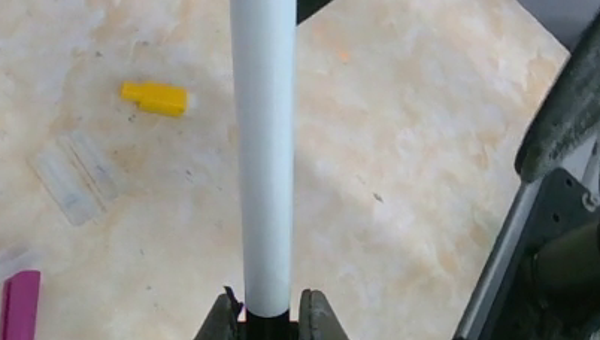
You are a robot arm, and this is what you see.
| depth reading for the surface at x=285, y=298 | 4.9 inches |
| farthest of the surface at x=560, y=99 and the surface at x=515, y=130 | The surface at x=515, y=130 |
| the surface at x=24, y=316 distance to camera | 10.3 inches |
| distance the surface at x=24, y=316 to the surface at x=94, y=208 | 2.6 inches |
